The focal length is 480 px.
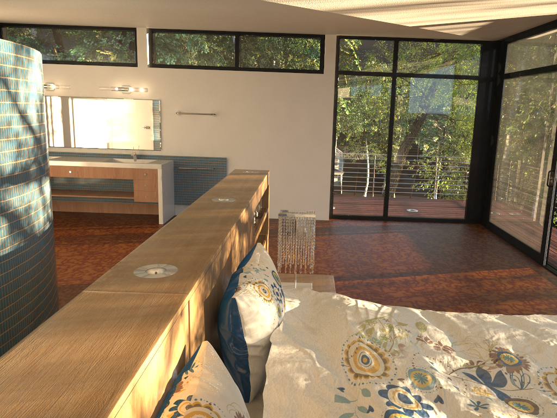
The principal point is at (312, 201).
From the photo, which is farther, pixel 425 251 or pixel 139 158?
pixel 139 158

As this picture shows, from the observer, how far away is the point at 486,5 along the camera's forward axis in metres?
3.47

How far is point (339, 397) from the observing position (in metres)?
1.54

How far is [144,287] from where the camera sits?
4.73 ft

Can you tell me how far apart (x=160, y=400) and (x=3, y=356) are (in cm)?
36

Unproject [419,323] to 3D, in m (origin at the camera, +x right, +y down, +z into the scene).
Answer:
(0.46, 0.52, 2.05)

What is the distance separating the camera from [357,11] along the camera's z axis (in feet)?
10.2

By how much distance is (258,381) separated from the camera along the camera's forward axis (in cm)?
176

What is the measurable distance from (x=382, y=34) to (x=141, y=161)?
139 inches

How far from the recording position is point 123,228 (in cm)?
587

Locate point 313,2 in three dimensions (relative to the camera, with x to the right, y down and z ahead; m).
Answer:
(0.01, -1.11, 2.67)

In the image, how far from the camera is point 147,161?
647cm

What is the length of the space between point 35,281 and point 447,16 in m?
3.33

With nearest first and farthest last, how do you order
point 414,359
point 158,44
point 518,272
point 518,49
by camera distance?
point 414,359 → point 518,272 → point 518,49 → point 158,44

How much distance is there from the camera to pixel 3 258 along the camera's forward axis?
1.82 metres

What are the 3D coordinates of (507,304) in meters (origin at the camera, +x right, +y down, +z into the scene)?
(1.60, 0.84, 3.95)

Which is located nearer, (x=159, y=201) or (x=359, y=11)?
(x=359, y=11)

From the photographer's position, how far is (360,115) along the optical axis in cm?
655

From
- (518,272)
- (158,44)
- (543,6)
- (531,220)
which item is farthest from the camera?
(158,44)

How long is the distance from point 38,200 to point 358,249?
12.2ft

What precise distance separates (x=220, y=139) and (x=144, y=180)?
1141mm

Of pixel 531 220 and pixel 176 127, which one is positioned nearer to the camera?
pixel 531 220

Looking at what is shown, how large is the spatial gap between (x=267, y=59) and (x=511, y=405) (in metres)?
5.59
